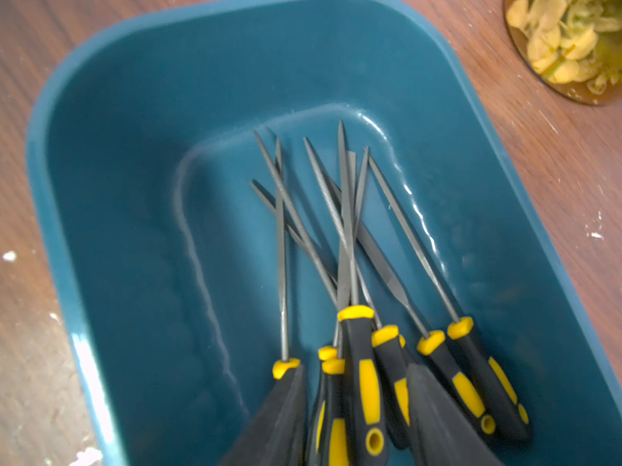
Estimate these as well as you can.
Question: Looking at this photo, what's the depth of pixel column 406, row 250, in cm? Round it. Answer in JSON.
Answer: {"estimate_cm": 16}

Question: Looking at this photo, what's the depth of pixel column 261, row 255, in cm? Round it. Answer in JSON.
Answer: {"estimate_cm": 16}

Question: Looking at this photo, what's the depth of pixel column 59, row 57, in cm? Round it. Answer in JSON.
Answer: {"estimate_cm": 18}

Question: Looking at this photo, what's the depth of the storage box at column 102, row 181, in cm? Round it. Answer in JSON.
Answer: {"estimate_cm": 11}

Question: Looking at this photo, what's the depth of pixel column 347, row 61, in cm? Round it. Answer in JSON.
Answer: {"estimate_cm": 15}

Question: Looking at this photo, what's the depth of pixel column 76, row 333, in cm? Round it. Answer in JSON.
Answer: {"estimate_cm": 8}

